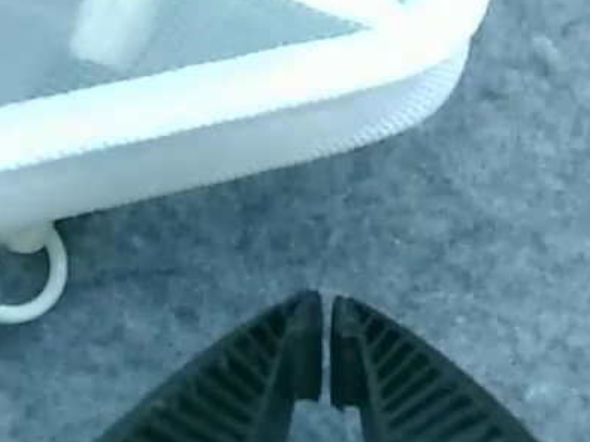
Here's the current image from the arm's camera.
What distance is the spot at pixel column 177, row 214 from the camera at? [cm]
~14.3 cm.
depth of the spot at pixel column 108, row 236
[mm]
~144 mm.
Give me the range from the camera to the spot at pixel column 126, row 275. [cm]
~14.3 cm.
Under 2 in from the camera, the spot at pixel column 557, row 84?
Nope.
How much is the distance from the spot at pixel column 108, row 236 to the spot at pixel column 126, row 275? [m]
~0.009 m.
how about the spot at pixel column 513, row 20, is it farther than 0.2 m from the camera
Nope.
